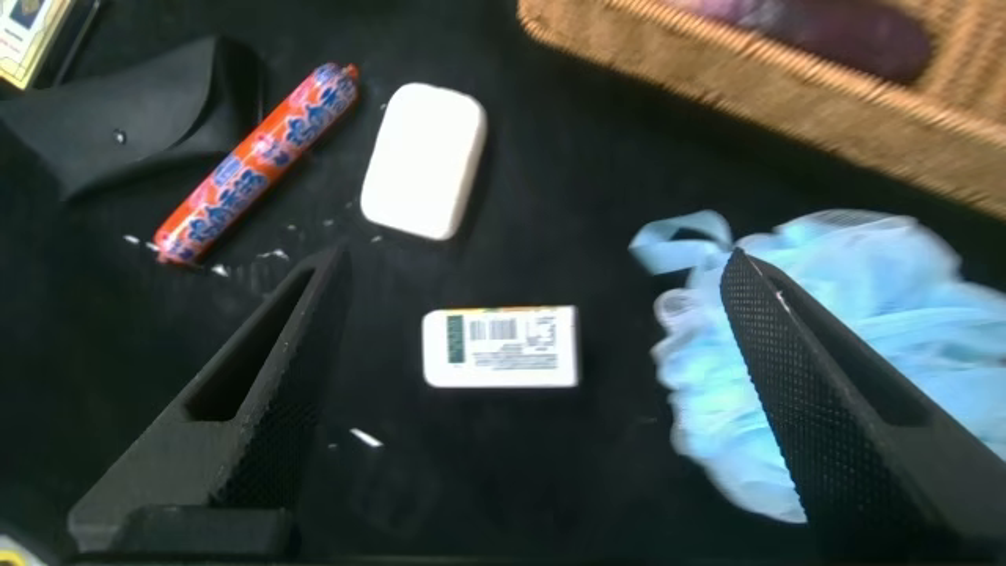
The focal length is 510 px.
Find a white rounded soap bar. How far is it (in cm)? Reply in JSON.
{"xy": [431, 135], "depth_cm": 29.7}
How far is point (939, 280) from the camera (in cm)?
18.2
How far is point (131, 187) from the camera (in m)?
0.356
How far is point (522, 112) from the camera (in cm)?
31.0
